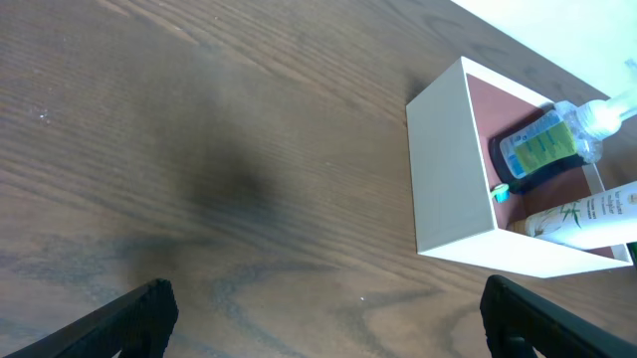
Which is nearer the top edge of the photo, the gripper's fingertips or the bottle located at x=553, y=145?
the bottle located at x=553, y=145
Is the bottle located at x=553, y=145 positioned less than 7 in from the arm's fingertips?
no
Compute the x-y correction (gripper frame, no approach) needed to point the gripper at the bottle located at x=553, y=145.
right 10.3 in and down 2.0 in
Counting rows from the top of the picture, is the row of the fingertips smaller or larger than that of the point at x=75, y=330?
smaller
